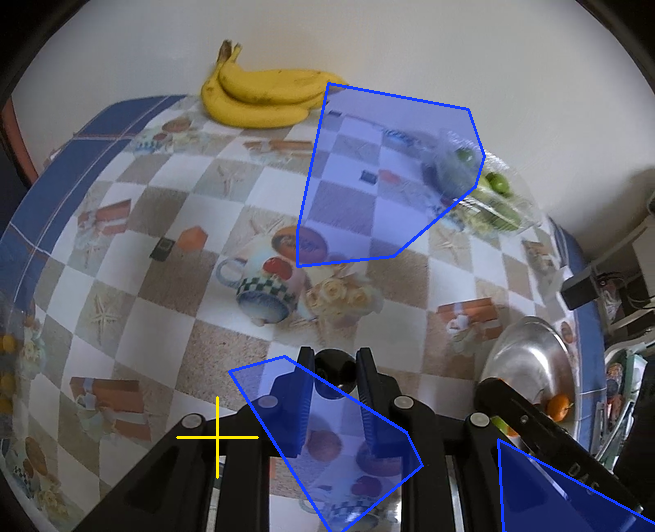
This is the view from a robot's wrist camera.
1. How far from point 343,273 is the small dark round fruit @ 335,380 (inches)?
Roughly 4.8 inches.
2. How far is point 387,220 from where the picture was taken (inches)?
Roughly 10.4 inches.
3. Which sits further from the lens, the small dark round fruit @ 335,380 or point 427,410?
The small dark round fruit @ 335,380.
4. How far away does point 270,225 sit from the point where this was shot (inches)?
Roughly 9.1 inches.
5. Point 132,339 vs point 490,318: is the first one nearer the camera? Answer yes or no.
Yes.
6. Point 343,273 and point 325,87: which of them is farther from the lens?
Point 325,87.
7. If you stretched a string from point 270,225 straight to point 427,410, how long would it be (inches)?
Roughly 8.2 inches.
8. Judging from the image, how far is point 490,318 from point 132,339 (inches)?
Roughly 14.3 inches.
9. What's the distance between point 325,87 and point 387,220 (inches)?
Roughly 8.8 inches.
